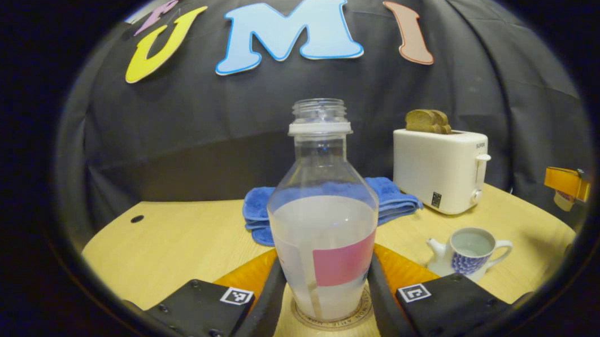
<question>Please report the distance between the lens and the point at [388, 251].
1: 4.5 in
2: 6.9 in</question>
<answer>1</answer>
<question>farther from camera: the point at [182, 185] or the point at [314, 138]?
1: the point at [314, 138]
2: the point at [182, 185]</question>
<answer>2</answer>
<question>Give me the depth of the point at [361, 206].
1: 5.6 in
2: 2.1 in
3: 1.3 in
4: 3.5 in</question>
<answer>4</answer>
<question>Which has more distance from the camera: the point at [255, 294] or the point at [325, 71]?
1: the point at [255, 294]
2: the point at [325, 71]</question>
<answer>2</answer>
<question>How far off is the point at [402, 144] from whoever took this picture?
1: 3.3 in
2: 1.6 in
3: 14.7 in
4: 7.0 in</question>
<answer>3</answer>
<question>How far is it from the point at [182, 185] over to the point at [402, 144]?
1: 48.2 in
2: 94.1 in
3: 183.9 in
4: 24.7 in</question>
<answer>4</answer>
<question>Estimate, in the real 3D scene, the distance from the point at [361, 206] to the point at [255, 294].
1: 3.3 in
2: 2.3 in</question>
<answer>1</answer>
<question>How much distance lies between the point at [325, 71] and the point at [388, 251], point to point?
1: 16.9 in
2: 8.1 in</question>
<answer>1</answer>
